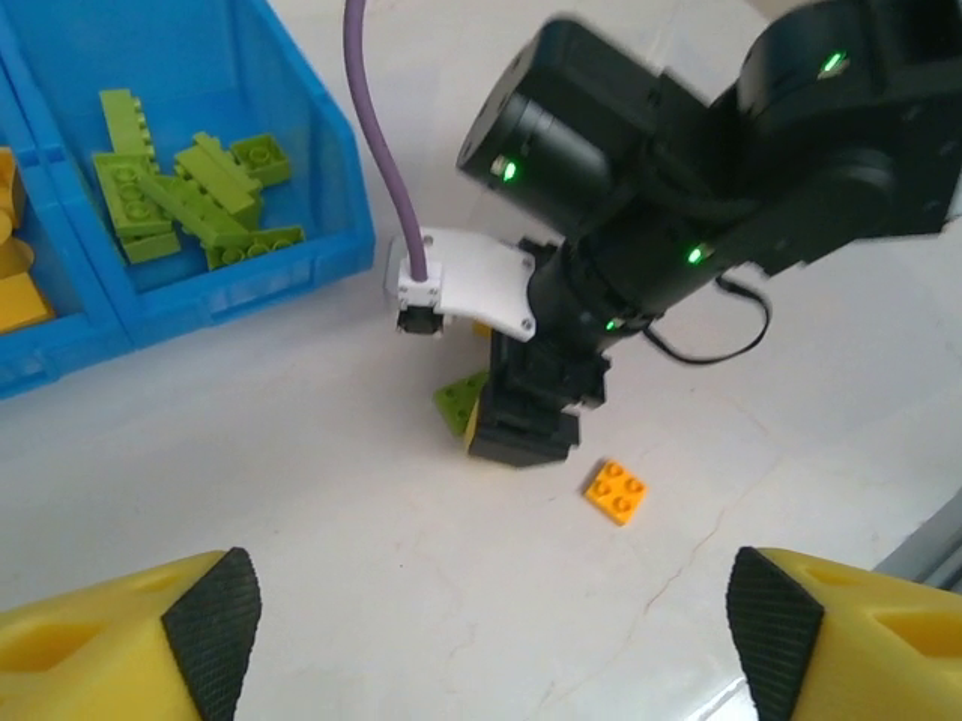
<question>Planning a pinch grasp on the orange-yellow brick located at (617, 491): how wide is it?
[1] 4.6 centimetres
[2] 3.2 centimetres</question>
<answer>[2]</answer>
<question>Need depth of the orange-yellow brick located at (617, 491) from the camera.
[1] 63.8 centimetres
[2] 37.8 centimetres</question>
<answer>[2]</answer>
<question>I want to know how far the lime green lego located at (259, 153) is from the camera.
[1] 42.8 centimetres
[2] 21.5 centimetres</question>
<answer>[1]</answer>
